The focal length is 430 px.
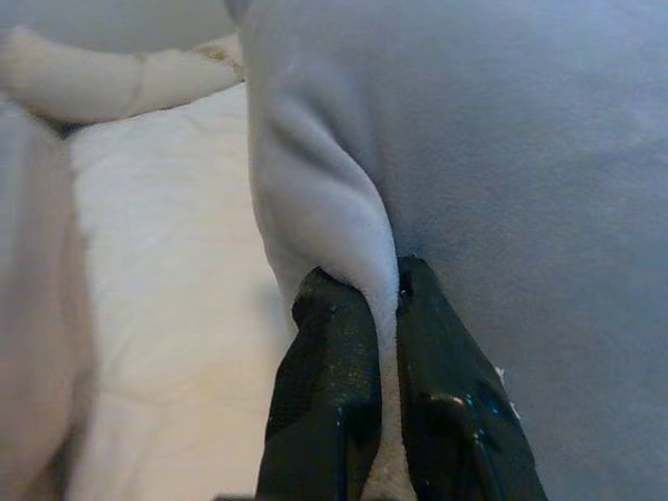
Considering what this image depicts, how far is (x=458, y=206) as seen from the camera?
0.319 ft

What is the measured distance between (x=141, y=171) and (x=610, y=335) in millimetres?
851

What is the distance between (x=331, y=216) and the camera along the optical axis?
9.1 cm

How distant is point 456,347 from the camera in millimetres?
66

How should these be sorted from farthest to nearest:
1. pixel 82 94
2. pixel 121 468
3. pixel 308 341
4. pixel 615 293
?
pixel 82 94, pixel 121 468, pixel 615 293, pixel 308 341

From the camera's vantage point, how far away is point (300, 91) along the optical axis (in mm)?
112

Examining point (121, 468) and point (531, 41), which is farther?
point (121, 468)

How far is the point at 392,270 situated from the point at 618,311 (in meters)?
0.049

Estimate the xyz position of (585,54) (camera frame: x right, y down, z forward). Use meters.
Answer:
(0.058, -0.047, 0.102)

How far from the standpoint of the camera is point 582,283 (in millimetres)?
91

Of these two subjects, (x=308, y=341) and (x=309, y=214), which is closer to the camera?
(x=308, y=341)

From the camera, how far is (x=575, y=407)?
8.7cm

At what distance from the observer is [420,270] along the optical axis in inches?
3.30

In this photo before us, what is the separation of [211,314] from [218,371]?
0.261 ft

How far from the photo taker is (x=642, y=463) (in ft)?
0.275

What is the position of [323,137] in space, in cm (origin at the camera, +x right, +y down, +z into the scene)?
(-0.4, -2.8, 10.4)

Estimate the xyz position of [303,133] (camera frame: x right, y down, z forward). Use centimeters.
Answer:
(-0.9, -2.9, 10.6)

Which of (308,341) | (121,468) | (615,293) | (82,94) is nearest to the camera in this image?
(308,341)

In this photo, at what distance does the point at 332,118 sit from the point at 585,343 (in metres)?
0.075

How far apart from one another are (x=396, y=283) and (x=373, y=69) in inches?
2.29

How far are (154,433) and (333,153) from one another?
35.2 centimetres

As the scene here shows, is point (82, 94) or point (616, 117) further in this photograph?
point (82, 94)

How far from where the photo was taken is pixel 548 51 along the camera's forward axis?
4.01 inches
